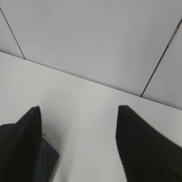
Could you tell me the side and height adjustment to line the gripper up with the bag @ [50, 160], in mm? Answer in a sentence.
Depth aside, aligning with the bag @ [50, 160] needs a move of 66 millimetres left and 309 millimetres down.
From the tips of the fingers, how far forward along the approach axis is the bag @ [50, 160], in mm? Answer in a sentence.
The forward distance from the fingertips along the gripper's pointing direction to the bag @ [50, 160] is 259 millimetres.
